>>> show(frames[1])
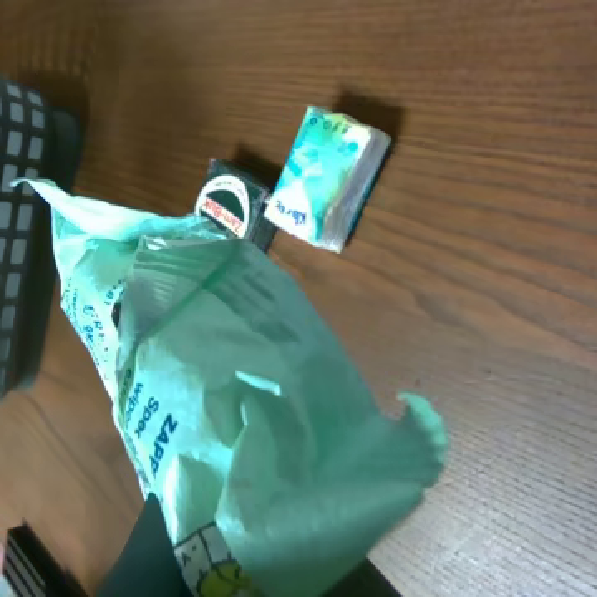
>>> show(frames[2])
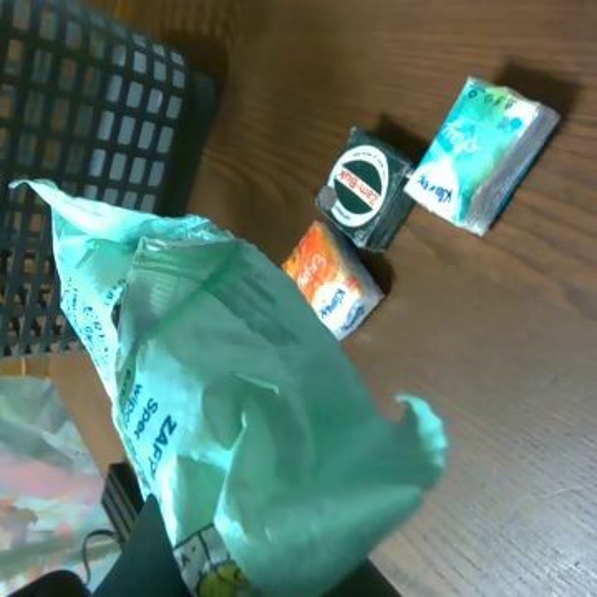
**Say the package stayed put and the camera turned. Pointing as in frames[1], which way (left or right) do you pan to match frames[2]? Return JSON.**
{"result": "left"}

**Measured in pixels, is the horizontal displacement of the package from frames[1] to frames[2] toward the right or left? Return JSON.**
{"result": "right"}

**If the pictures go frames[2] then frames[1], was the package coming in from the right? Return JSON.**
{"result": "yes"}

